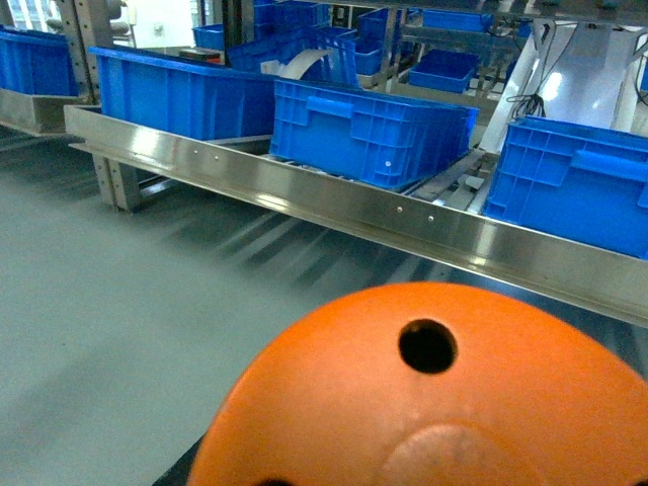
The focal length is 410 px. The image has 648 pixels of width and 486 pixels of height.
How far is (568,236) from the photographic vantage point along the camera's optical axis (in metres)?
0.675

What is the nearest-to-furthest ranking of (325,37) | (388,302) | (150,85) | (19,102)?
(388,302)
(150,85)
(19,102)
(325,37)

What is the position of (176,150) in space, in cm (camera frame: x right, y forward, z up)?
(-34.1, 90.9, 22.8)

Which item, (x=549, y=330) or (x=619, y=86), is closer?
(x=549, y=330)

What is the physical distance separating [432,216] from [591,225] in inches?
10.02

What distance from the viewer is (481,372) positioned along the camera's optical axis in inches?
2.70

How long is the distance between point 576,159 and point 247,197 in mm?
605

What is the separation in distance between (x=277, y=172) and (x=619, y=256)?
1.968 feet

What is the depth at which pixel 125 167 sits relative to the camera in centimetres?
125.3

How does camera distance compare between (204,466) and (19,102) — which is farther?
(19,102)

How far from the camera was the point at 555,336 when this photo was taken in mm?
75

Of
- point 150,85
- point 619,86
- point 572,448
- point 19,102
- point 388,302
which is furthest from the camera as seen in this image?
point 619,86

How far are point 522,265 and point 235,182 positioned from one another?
584mm

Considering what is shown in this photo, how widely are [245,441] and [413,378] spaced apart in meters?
0.030

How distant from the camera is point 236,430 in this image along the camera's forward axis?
6.8cm

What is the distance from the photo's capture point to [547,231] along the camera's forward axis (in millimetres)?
687

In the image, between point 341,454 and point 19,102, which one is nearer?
point 341,454

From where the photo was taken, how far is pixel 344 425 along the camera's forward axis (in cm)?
6.4

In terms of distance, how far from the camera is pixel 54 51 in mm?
1159

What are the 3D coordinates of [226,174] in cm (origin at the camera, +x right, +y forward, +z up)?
(-21.9, 86.9, 16.5)

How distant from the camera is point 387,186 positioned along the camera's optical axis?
79.6 cm

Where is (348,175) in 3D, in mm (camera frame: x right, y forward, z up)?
(43, 841, 158)

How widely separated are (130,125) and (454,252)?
31.01 inches
